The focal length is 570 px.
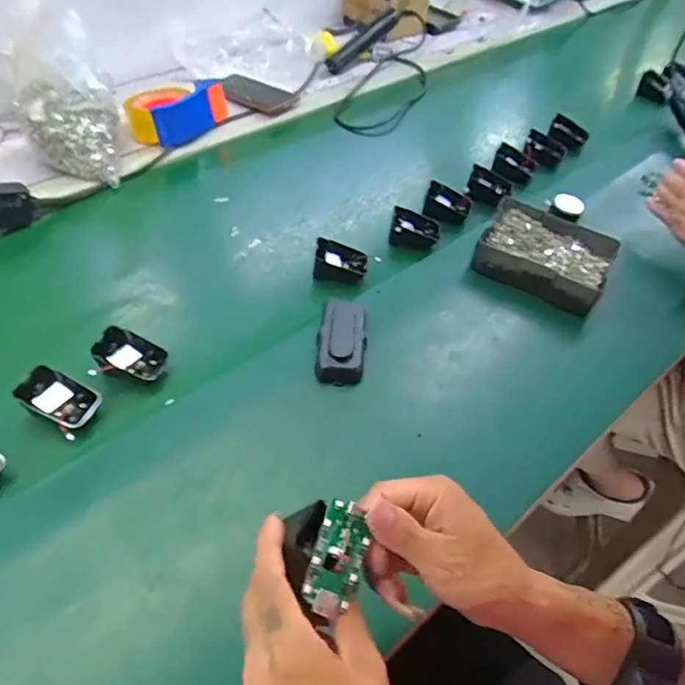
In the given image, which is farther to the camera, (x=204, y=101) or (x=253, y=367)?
(x=204, y=101)

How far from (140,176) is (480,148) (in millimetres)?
586

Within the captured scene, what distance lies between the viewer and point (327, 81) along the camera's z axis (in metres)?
1.07

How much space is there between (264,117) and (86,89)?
328mm

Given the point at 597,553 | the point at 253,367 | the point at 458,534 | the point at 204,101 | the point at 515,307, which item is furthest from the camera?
the point at 597,553

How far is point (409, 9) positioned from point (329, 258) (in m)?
0.83

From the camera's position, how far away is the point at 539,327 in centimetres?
68.7

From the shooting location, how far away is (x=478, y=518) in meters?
0.35

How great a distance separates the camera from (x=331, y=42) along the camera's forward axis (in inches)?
44.72

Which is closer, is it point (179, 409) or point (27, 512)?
point (27, 512)

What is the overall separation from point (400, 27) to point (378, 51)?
14.3cm

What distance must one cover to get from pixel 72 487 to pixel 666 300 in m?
0.69

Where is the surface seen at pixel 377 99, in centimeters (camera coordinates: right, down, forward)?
(6.4, -44.4, 103.8)

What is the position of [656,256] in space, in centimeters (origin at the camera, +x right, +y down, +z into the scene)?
(48.1, -13.1, 86.9)

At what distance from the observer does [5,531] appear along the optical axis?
478mm

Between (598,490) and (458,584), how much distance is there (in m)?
0.90

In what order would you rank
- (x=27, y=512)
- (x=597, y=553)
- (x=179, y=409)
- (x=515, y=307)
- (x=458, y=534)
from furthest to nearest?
1. (x=597, y=553)
2. (x=515, y=307)
3. (x=179, y=409)
4. (x=27, y=512)
5. (x=458, y=534)

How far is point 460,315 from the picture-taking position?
2.235ft

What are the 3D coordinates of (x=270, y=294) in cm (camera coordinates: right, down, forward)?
(-9.5, -6.4, 74.9)

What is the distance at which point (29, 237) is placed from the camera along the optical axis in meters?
0.75

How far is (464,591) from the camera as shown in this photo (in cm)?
33.1

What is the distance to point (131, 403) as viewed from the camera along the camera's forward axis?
1.871ft

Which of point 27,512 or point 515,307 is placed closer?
point 27,512
